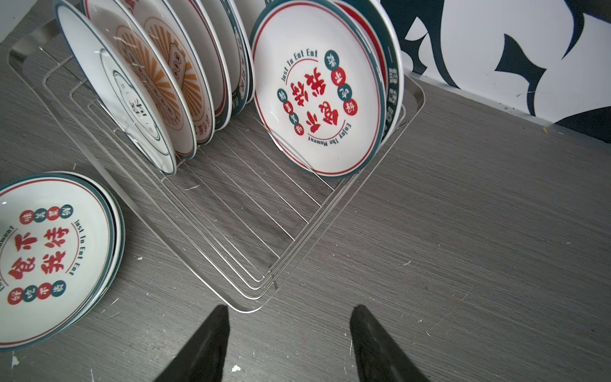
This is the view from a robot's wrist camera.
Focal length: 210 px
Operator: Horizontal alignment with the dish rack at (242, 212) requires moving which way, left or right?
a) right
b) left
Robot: b
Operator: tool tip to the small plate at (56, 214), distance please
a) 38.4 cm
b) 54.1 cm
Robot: a
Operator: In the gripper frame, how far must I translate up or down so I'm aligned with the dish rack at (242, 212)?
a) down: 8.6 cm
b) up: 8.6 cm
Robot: a
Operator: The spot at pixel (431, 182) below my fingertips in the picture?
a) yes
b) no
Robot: b
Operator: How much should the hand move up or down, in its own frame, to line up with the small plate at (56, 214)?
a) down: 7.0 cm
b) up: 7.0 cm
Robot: a
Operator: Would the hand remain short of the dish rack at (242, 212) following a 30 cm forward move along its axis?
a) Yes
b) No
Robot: b
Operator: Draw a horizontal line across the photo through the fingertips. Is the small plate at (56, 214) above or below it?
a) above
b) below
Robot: a
